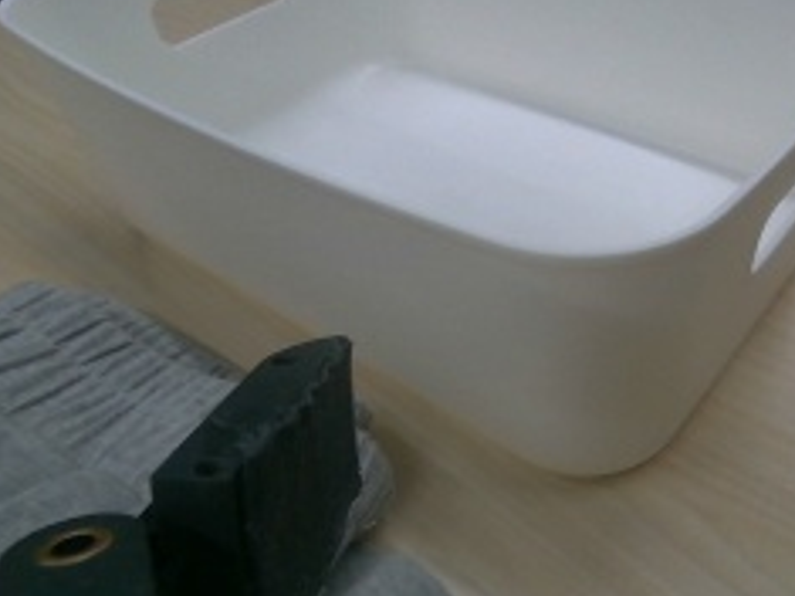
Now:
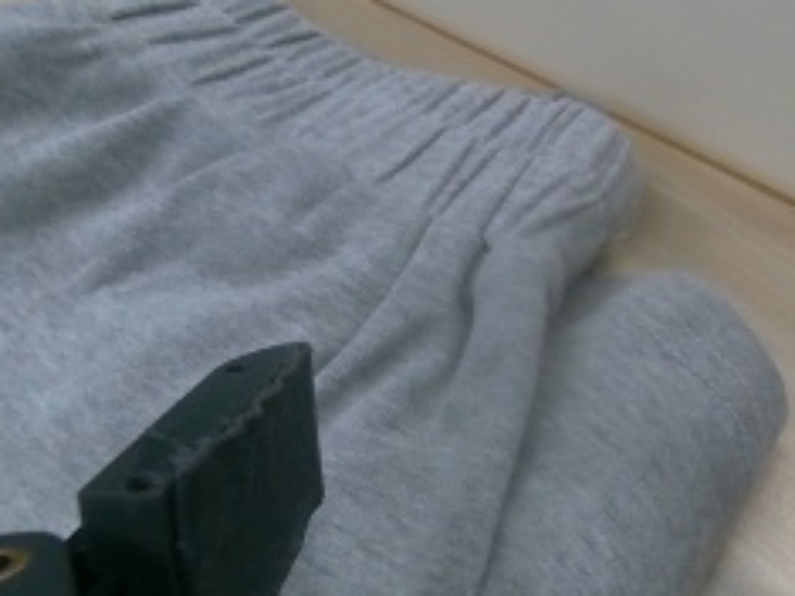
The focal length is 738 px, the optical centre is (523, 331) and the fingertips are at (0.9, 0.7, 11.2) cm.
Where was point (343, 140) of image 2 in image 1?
[136, 462]
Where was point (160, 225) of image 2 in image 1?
out of view
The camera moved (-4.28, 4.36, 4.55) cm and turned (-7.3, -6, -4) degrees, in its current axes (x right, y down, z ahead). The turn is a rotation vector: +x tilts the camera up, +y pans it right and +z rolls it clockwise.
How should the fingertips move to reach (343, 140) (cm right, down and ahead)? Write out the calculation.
In image 1: (136, 462)
Lens distortion: small
Corrected for the turn = (136, 462) rotated by (7.3, 6, 4) degrees = (229, 340)
Parallax in y = 340 − 140 = 200 px
Pixels from centre = 340 − 331 = 9 px
Depth = (focal length × move down − pixels from centre × move ahead) ÷ parallax = (738 × 4.36 − 9 × 4.55) ÷ 200 = (3217.68 − 40.95) ÷ 200 = 3176.73 ÷ 200 = 15.9 cm
Right of the camera = (x − centre x) × depth ÷ focal length = (343 − 523) × 15.9 ÷ 738 = -3.9 cm
Down from the camera = (y − centre y) × depth ÷ focal length = (140 − 331) × 15.9 ÷ 738 = -4.1 cm
From the fingertips = (right, down, depth) − fingertips = (-3.9, -4.1, 15.9) − (0.9, 0.7, 11.2) = (-4.8, -4.8, 4.7) cm
Would closing now pinch that exact spot? no
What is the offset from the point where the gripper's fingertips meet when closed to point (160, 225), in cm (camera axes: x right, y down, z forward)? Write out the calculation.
In image 1: out of view, so can't triangulate
Depth ≈ 15.5 cm
Right of the camera = (x − centre x) × depth ÷ focal length = (160 − 523) × 15.5 ÷ 738 = -7.6 cm
Down from the camera = (y − centre y) × depth ÷ focal length = (225 − 331) × 15.5 ÷ 738 = -2.2 cm
From the fingertips = (right, down, depth) − fingertips = (-7.6, -2.2, 15.5) − (0.9, 0.7, 11.2) = (-8.5, -2.9, 4.3) cm
Would closing now pinch that exact spot? no
